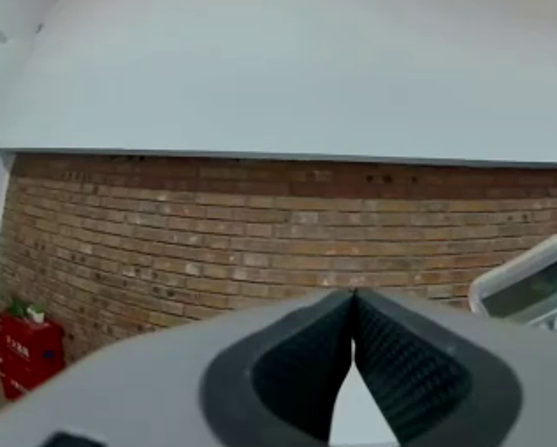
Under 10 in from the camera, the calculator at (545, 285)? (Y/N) Y
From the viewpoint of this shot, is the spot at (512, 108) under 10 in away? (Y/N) N
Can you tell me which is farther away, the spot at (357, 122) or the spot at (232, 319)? the spot at (357, 122)
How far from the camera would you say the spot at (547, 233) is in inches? 32.1 in
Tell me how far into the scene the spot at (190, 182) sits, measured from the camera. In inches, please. 46.3 in
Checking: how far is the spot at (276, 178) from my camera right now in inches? 43.0 in
